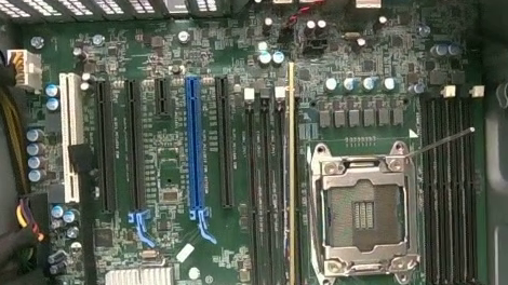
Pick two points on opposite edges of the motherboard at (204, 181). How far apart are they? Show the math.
Actual span ≈ 30.9 cm
Edge pixels: (46, 191), (483, 164)
Span in the image = √((483 − 46)² + (191 − 164)²) = 438 px
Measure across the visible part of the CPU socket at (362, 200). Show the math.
Actual span ≈ 8.3 cm
Edge pixels: (361, 156), (364, 274)
Span in the image = √((364 − 361)² + (274 − 156)²) = 118 px
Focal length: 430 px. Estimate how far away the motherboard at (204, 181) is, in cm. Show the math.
Distance = focal length × actual span / span in the image = 430 × 30.9 / 438 = 30.3 cm
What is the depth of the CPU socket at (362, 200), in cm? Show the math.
Distance = focal length × actual span / span in the image = 430 × 8.3 / 118 = 30.2 cm
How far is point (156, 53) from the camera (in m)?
0.296
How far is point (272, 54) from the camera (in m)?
0.299
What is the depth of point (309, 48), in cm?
29.0
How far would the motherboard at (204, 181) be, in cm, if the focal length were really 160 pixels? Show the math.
Distance = focal length × actual span / span in the image = 160 × 30.9 / 438 = 11.3 cm
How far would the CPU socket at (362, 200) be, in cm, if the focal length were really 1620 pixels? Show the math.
Distance = focal length × actual span / span in the image = 1620 × 8.3 / 118 = 113.9 cm
